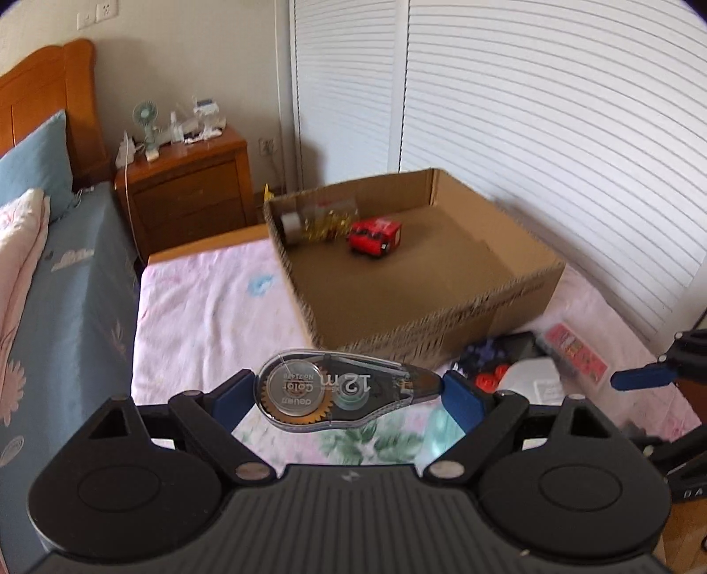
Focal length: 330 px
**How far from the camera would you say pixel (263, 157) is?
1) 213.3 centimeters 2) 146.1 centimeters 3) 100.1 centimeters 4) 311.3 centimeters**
2

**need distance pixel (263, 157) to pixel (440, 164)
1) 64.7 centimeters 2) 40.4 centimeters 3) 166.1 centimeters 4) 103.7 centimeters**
4

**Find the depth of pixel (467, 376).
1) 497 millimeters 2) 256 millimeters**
2

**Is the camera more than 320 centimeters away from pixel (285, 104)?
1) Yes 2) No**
2

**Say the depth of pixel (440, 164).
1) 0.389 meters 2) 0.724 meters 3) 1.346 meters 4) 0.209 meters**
2

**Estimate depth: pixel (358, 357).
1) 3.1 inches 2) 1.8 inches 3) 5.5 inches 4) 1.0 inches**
3

